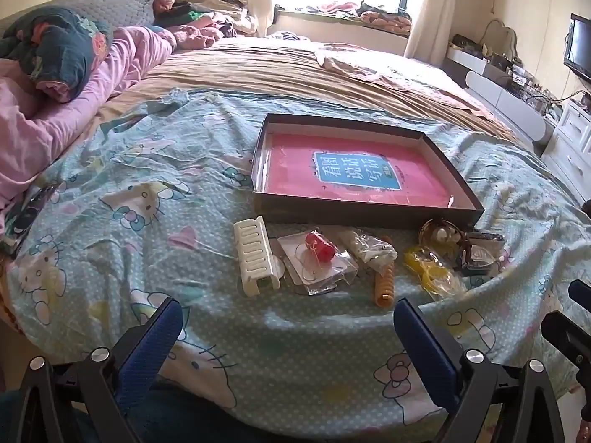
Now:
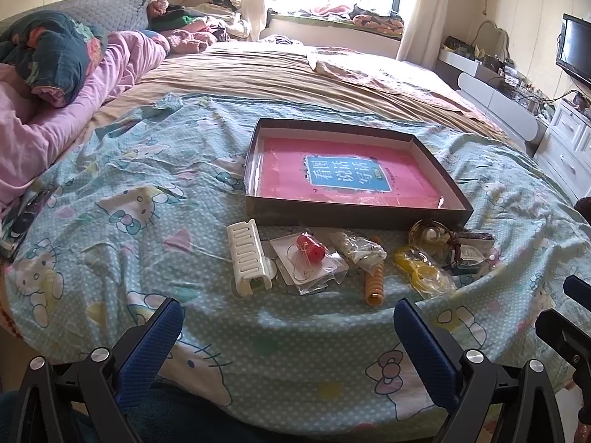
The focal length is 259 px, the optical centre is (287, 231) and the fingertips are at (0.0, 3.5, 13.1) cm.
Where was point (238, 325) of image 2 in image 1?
[244, 326]
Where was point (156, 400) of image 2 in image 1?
[158, 403]
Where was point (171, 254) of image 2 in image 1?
[176, 251]
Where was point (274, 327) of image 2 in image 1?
[281, 328]
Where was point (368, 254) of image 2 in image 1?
[379, 253]
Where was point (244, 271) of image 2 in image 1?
[251, 271]
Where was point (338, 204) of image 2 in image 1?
[348, 202]
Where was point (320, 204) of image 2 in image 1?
[329, 201]
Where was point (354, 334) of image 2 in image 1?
[362, 337]
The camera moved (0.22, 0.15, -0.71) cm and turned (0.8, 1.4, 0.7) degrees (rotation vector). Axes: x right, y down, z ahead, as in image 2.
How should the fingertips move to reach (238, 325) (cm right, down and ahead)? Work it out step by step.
Match in image 1: (244, 326)
Lens distortion: small
Corrected for the turn = (244, 326) rotated by (-0.8, -1.4, -0.7) degrees = (238, 331)
Shift in y = 331 - 325 = 6 px, too small to triangulate
Depth by eye ≈ 20.1 cm
Right of the camera ≈ -4.0 cm
Down from the camera ≈ 7.8 cm
From the fingertips = (right, down, depth) - fingertips = (-4.0, 7.8, 20.1) - (0.0, 3.5, 13.1) = (-4.0, 4.3, 7.0) cm
Would closing now pinch that exact spot? no
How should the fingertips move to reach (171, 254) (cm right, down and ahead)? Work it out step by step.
Match in image 1: (176, 251)
Lens distortion: small
Corrected for the turn = (176, 251) rotated by (-0.8, -1.4, -0.7) degrees = (169, 256)
Shift in x = 169 - 171 = -2 px, too small to triangulate
Depth by eye ≈ 24.7 cm
Right of the camera ≈ -11.9 cm
Down from the camera ≈ 2.4 cm
From the fingertips = (right, down, depth) - fingertips = (-11.9, 2.4, 24.7) - (0.0, 3.5, 13.1) = (-11.9, -1.1, 11.6) cm
Would closing now pinch that exact spot? no
